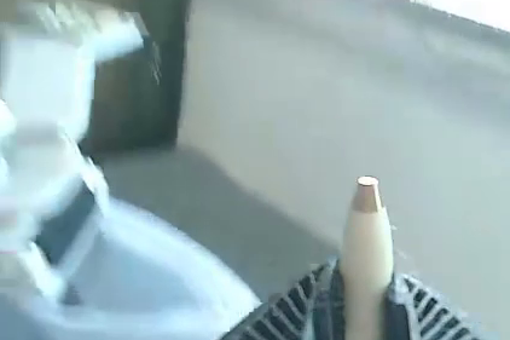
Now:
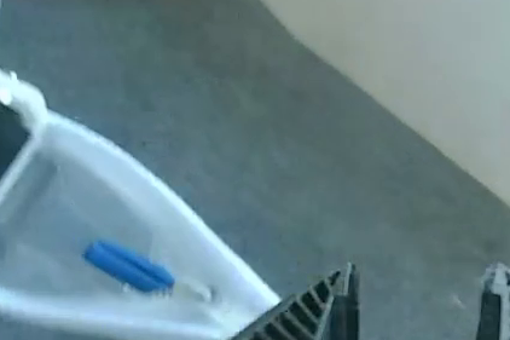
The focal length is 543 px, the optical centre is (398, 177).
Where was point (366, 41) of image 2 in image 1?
[308, 179]
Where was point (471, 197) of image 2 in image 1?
hidden
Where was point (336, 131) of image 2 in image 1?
[288, 253]
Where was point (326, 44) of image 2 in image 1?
[274, 186]
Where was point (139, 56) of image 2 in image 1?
hidden
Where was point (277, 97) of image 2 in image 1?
[233, 231]
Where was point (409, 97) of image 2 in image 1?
[348, 220]
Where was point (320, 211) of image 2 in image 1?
hidden
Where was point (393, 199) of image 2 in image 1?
hidden
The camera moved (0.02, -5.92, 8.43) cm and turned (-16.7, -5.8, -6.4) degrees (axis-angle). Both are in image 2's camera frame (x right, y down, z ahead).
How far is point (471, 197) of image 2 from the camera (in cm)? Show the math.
In image 1: hidden, so can't triangulate
Estimated depth ≈ 50.6 cm
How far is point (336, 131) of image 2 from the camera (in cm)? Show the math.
In image 1: (288, 253)
Lens distortion: small
Without the rotation = (288, 253) rotated by (16.7, 5.8, 6.4) degrees = (345, 84)
Shift in y = 84 − 131 = -47 px
Pixels from centre = 84 − 177 = -93 px
Depth = (focal length × move down − pixels from centre × move ahead) / shift = (543 × (-5.92) − (-93) × 8.43) / (-47) = (-3214.56 − (-783.99)) / (-47) = -2430.57 / (-47) = 51.7 cm
